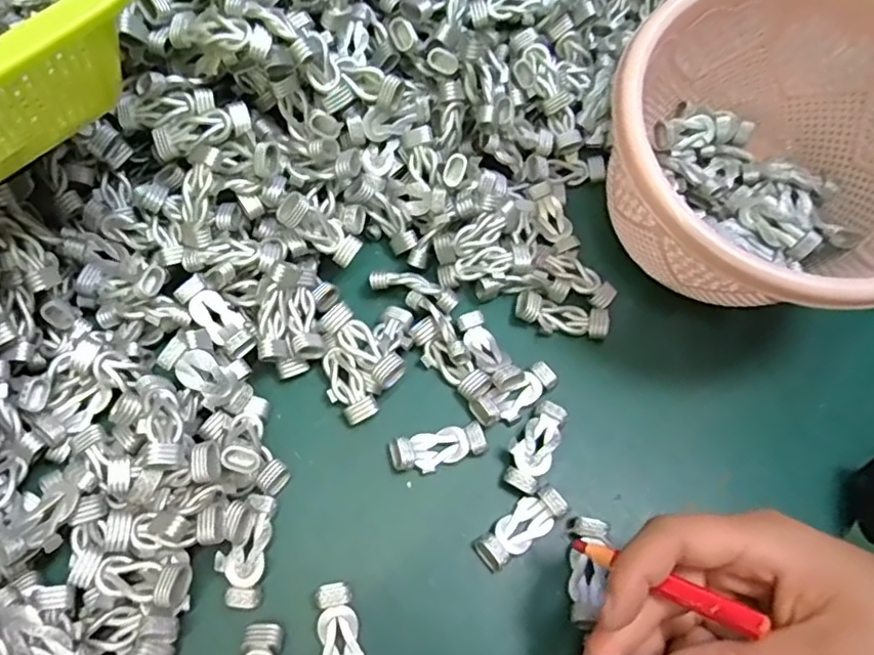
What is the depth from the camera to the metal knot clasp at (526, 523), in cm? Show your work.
Opposite edges: (482, 561), (560, 494)
Physical span across the line of sight ≈ 4.3 cm
Apparent span = √((560 − 482)² + (561 − 494)²) = 103 px
Focal length ≈ 610 px
Depth = focal length × physical span ÷ apparent span = 610 × 4.3 ÷ 103 = 25.5 cm
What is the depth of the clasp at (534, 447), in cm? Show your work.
Opposite edges: (556, 403), (514, 488)
Physical span across the line of sight ≈ 4.2 cm
Apparent span = √((556 − 514)² + (488 − 403)²) = 95 px
Depth = focal length × physical span ÷ apparent span = 610 × 4.2 ÷ 95 = 27.0 cm
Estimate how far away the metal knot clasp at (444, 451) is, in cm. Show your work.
Opposite edges: (390, 460), (486, 440)
Physical span across the line of sight ≈ 4.3 cm
Apparent span = √((486 − 390)² + (460 − 440)²) = 98 px
Depth = focal length × physical span ÷ apparent span = 610 × 4.3 ÷ 98 = 26.8 cm
